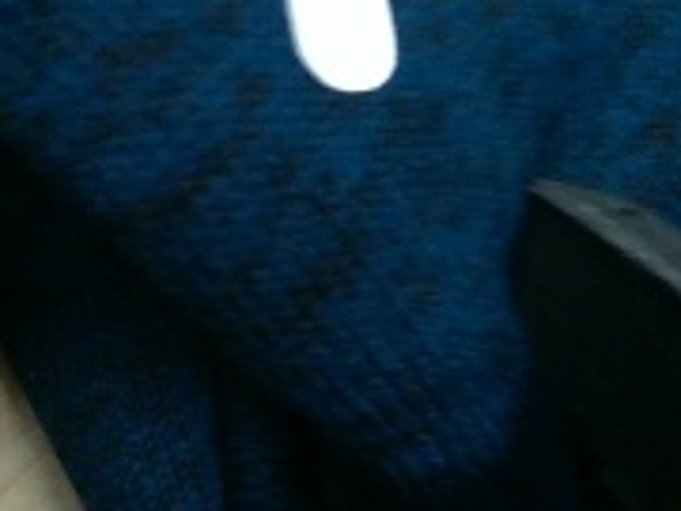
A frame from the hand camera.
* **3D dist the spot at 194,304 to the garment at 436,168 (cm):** 3.0
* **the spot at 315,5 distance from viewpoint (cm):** 8.4
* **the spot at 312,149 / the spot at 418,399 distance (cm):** 2.5
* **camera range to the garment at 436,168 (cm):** 8.8
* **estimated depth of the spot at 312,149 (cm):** 7.9
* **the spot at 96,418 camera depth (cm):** 8.3
